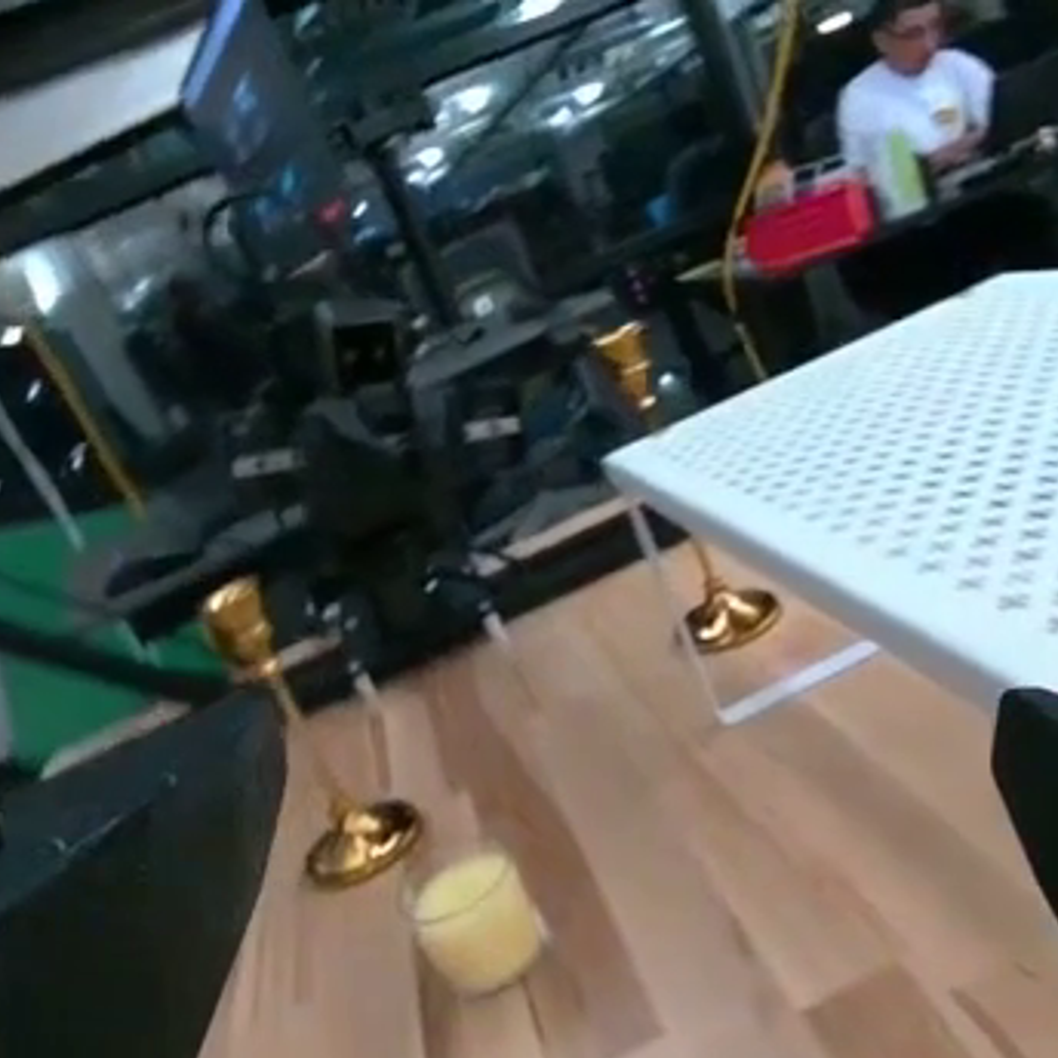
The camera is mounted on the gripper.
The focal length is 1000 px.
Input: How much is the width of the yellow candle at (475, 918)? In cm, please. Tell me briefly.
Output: To fit around the yellow candle at (475, 918), the fingers should spread 4.7 cm.
